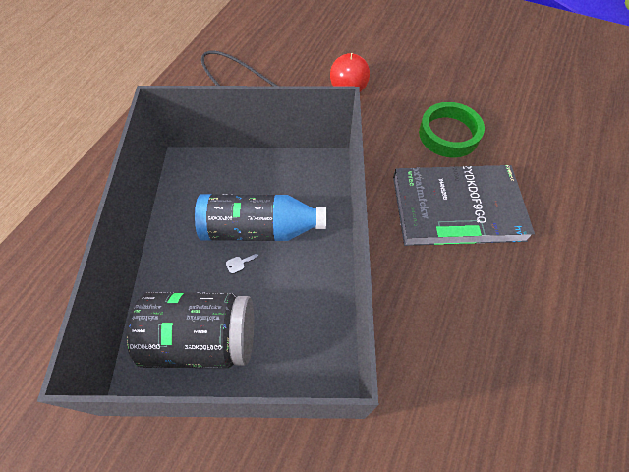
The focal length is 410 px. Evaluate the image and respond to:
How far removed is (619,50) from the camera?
0.771 metres

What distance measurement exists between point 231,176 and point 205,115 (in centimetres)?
9.5

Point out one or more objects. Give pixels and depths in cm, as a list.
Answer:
- bottle [255, 217]: 52.3 cm
- key [239, 264]: 55.0 cm
- book [461, 206]: 57.6 cm

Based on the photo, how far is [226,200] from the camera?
0.532 meters

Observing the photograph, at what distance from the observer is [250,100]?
0.571 m

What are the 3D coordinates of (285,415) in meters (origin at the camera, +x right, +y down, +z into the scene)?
(-0.031, 0.193, 0.441)

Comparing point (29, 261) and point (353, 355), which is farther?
point (29, 261)

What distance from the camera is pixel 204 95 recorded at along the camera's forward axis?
564mm

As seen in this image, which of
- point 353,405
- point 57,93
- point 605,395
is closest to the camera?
point 353,405

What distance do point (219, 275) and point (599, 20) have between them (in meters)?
0.885

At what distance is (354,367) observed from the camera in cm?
48.8

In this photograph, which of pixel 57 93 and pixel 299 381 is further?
pixel 57 93

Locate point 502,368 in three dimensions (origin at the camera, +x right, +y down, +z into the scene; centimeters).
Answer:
(22.4, 15.8, 49.0)

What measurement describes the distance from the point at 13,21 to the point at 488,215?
2.320 m

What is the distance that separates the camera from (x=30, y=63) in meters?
1.758

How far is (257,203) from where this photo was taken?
1.733ft

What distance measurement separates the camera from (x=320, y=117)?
59.7cm

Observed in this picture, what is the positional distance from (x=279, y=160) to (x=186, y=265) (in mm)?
215
